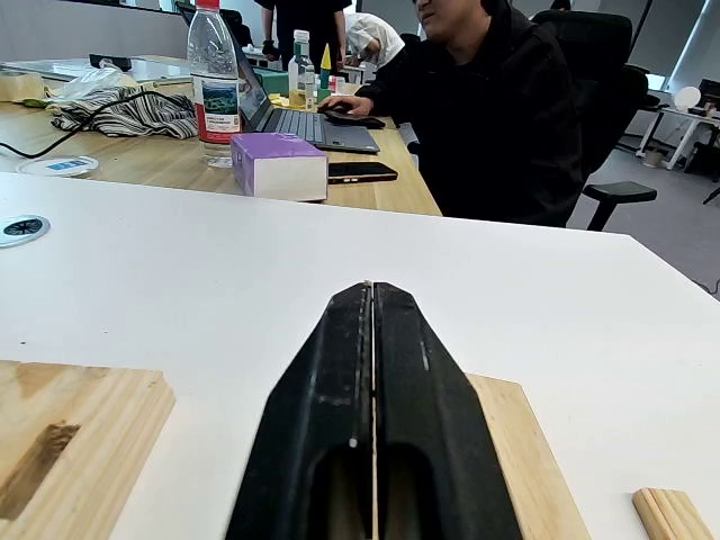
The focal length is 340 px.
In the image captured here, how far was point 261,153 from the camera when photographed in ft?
1.344

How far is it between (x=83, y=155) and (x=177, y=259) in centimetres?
36.3

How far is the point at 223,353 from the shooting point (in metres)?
0.217

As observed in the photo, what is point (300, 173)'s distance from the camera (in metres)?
0.430

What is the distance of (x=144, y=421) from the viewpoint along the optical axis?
0.158 meters

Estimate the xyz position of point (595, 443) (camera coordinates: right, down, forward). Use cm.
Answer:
(13.2, 9.6, 20.0)

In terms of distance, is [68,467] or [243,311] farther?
[243,311]

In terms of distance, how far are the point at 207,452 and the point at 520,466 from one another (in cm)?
14.8

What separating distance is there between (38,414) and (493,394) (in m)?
0.215

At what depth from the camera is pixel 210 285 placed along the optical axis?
27.3cm

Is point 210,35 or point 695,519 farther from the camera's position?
point 210,35

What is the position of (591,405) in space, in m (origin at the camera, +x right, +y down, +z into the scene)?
(0.145, 0.083, 0.224)

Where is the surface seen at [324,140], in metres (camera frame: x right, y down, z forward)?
(-0.095, -0.297, 0.730)

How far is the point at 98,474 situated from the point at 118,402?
0.032 meters

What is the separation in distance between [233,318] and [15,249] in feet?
0.656

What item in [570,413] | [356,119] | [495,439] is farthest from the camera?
[356,119]

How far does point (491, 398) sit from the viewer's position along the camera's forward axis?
0.189 metres

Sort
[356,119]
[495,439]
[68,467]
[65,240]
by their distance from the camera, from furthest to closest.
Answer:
1. [356,119]
2. [65,240]
3. [495,439]
4. [68,467]

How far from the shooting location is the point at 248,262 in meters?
0.305

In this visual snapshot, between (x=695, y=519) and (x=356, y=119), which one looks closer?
(x=695, y=519)

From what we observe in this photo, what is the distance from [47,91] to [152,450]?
97.6 centimetres

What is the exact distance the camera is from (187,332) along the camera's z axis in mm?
229

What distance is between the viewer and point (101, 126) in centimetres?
59.8
